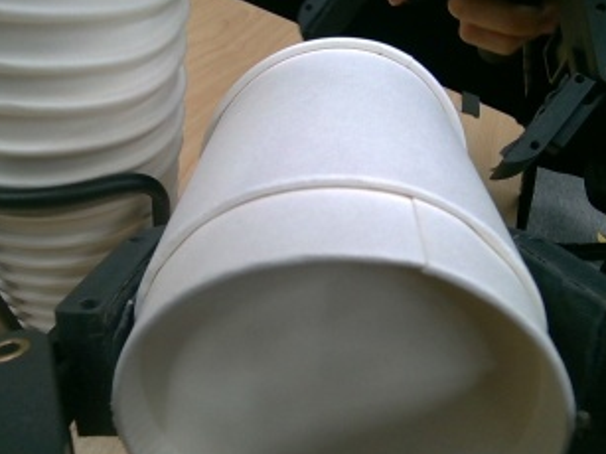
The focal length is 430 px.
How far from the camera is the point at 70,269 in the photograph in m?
0.152

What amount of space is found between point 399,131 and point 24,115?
0.092 metres

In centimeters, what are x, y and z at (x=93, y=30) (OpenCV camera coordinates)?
(-5.0, -4.7, 9.9)

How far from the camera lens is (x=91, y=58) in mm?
102

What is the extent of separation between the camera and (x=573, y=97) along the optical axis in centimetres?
15.0

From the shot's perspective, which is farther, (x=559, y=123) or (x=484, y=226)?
(x=559, y=123)

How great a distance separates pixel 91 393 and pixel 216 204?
0.127 feet

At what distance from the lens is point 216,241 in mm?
61

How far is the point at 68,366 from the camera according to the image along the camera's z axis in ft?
0.220

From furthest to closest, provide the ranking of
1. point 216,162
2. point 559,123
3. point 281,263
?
point 559,123 → point 216,162 → point 281,263

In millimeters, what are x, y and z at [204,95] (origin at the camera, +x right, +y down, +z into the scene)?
(-89, -118, 381)

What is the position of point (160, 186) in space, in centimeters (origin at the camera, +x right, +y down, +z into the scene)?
(-4.8, -1.4, 14.3)

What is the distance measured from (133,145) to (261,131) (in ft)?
0.227

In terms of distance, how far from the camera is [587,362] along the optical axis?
7.0 cm

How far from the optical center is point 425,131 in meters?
0.081

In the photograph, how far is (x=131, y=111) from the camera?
0.401 feet

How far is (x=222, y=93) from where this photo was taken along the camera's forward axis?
0.391 m

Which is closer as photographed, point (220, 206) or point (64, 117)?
point (220, 206)

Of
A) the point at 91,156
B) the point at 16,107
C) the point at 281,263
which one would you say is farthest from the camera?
the point at 91,156

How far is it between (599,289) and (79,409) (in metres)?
0.090

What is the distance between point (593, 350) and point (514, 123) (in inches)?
18.53

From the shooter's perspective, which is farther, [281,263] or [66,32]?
[66,32]
